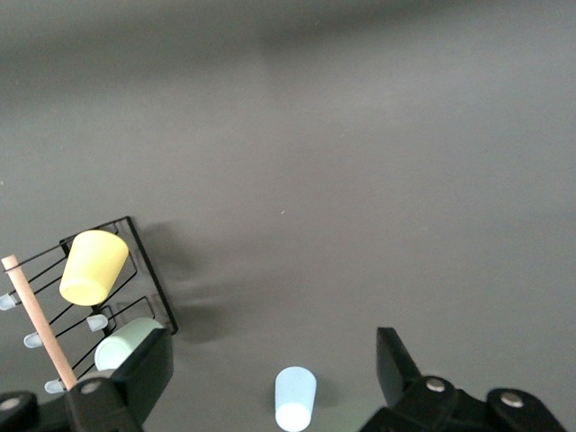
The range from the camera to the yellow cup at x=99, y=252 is 48.0 cm.
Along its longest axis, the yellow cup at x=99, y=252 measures 10.3 cm.
